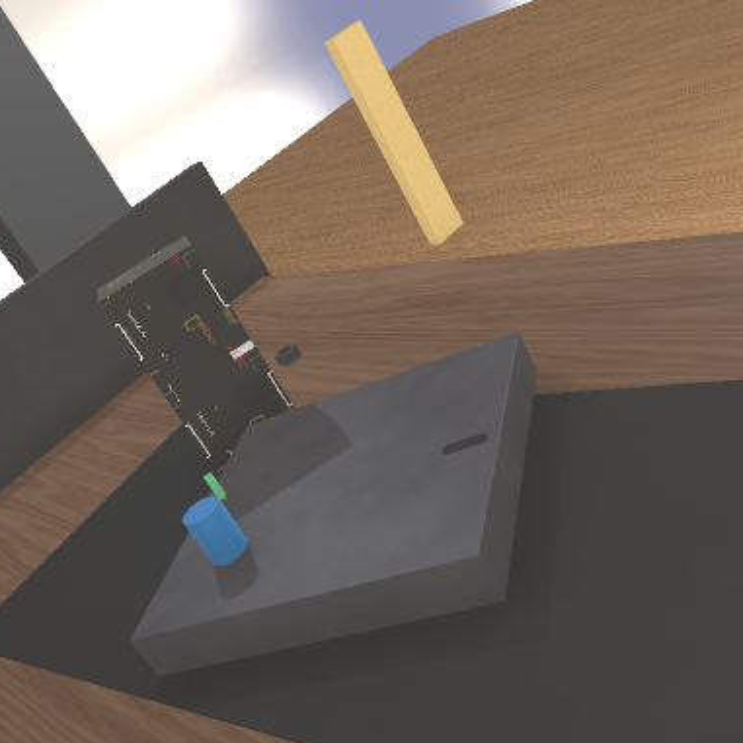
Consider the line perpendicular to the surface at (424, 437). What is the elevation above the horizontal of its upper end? 90 deg
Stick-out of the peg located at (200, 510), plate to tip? 32 millimeters
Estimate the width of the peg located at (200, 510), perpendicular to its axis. 24 millimeters
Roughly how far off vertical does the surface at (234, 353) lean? 0 deg
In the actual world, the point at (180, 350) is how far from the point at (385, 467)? 206 millimeters
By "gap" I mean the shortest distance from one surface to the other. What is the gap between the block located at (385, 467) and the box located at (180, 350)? 10 millimeters
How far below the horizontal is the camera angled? 23 deg
